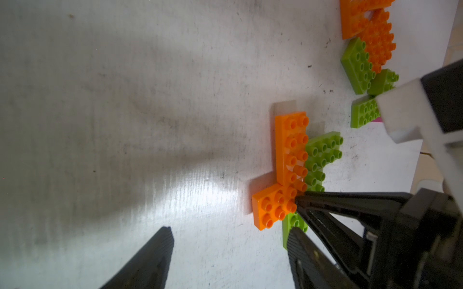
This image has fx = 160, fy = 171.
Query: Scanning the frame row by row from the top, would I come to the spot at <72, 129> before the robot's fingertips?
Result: Yes.
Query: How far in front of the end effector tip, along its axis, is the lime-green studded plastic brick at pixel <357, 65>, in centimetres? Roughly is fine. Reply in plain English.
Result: 15 cm more.
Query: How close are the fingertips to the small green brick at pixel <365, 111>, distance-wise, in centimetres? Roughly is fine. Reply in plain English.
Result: It measures 24 cm.
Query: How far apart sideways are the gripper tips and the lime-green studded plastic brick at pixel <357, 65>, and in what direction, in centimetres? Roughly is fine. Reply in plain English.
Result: 16 cm right.
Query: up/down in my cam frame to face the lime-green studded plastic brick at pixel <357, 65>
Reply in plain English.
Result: Go up to aim at the lime-green studded plastic brick at pixel <357, 65>.
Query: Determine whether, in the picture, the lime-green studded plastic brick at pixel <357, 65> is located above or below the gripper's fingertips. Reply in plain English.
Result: In the picture, the lime-green studded plastic brick at pixel <357, 65> is above the gripper's fingertips.
